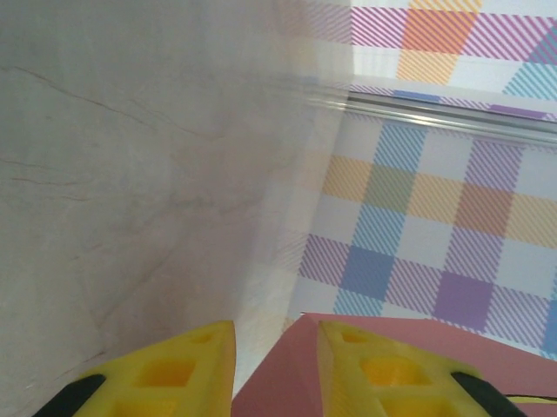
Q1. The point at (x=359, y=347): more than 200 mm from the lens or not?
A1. No

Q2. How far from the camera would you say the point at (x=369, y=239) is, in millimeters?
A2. Roughly 683 mm from the viewpoint.

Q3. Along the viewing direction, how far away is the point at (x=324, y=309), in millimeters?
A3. It's 676 mm away.

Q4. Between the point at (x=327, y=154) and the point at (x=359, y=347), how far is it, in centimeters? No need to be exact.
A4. 54 cm

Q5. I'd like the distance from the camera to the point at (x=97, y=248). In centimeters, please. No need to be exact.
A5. The depth is 14 cm.

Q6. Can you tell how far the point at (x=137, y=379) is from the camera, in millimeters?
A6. The depth is 65 mm.

